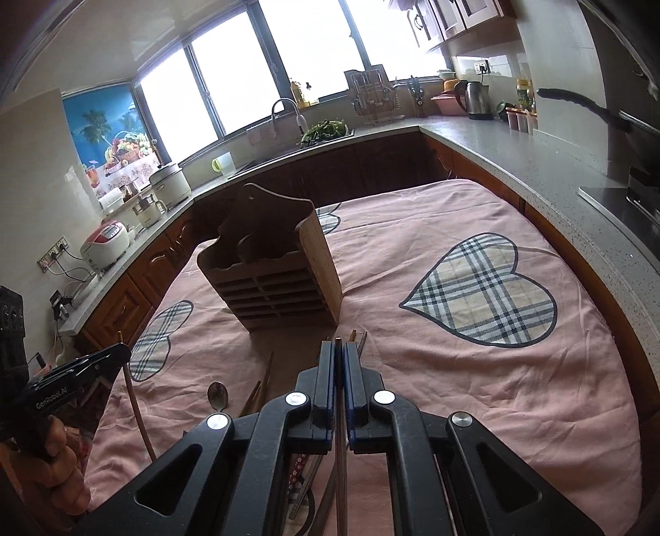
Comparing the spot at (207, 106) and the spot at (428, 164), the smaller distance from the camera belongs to the spot at (428, 164).
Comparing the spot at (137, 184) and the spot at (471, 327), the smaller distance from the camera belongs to the spot at (471, 327).
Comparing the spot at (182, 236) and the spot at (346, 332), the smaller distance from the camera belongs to the spot at (346, 332).
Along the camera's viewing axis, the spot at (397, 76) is 1.36 metres out.
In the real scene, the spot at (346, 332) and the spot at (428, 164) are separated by 1.15 metres, point to point.
